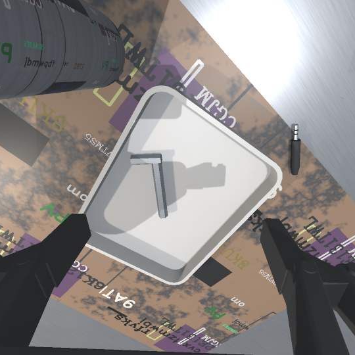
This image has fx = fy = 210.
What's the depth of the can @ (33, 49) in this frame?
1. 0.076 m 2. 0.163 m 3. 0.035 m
1. 0.076 m
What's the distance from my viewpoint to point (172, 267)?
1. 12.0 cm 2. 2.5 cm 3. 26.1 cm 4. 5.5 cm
3. 26.1 cm
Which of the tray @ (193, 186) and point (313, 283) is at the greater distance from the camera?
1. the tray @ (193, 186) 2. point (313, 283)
1. the tray @ (193, 186)
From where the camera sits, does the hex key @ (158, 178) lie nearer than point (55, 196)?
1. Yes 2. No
1. Yes
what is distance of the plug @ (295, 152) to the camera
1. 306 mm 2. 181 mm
2. 181 mm
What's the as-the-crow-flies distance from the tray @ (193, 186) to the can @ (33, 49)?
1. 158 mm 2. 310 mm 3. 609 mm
1. 158 mm
